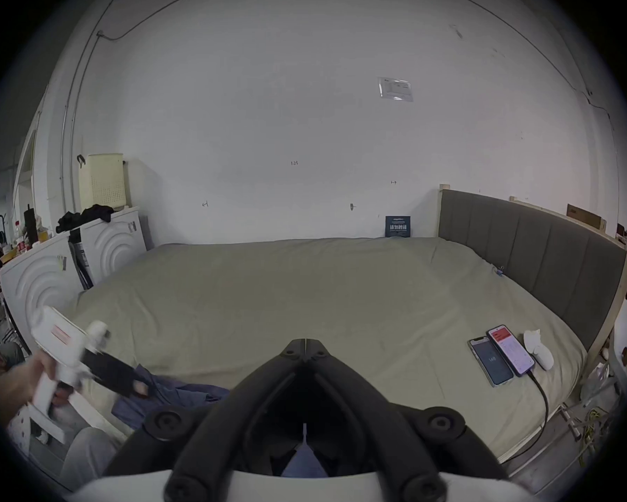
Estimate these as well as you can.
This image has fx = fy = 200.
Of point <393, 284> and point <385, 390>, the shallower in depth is point <385, 390>.
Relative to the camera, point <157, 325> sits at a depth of 42.6 centimeters.
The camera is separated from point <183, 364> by 32.2 centimeters.
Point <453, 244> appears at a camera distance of 88.5 centimeters.
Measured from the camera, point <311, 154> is 108.6 centimeters away.
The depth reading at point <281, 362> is 8.1 centimeters.
